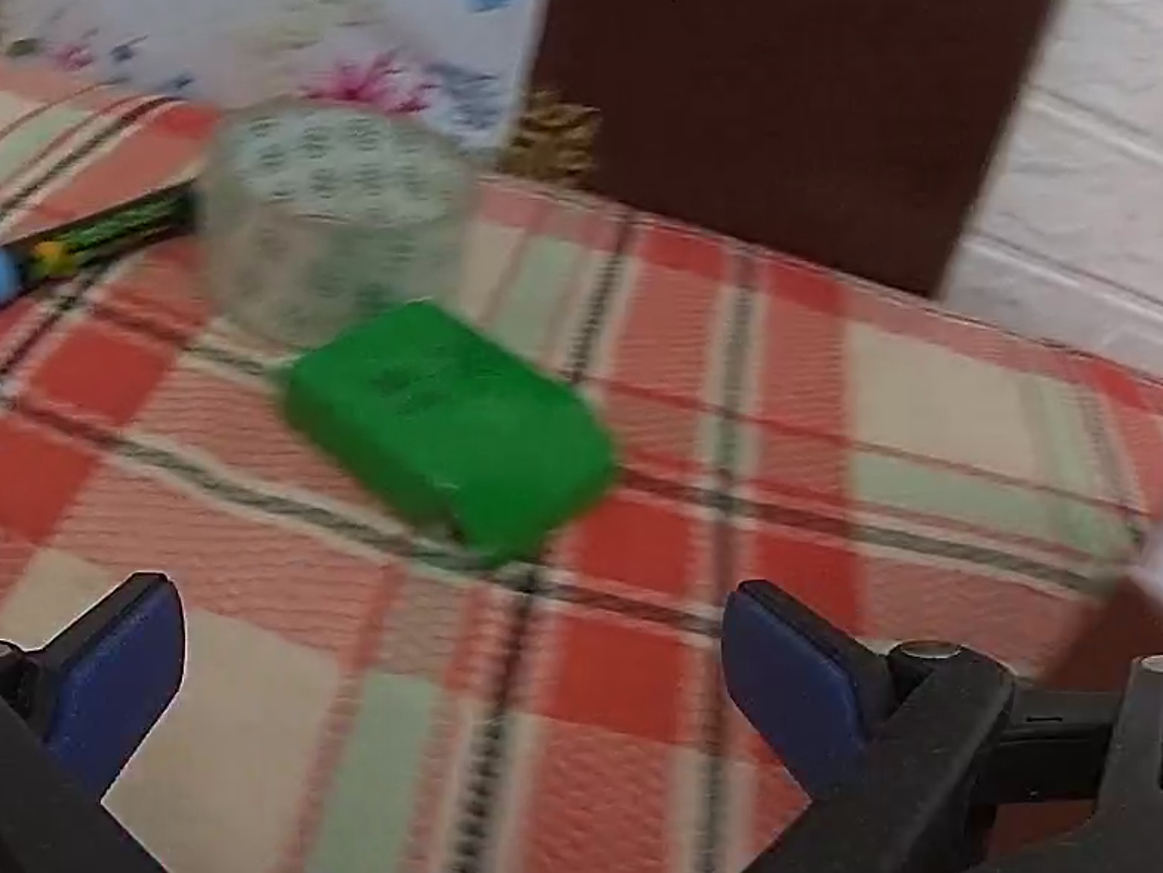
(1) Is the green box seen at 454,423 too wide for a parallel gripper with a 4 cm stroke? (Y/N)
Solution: Y
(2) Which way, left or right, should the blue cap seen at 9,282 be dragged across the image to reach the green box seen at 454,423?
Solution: right
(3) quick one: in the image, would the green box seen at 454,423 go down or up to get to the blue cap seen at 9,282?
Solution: up
